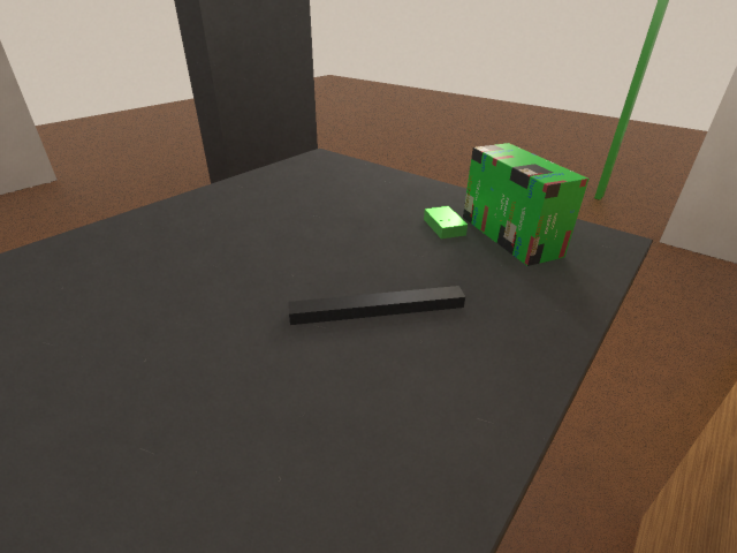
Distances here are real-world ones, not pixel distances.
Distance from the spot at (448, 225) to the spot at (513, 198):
11.6 cm
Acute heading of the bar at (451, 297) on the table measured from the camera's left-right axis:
10°
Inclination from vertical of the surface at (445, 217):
90°
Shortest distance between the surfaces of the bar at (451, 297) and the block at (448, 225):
16.7 cm
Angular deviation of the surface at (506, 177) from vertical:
0°
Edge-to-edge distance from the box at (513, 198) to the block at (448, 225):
2.7 cm
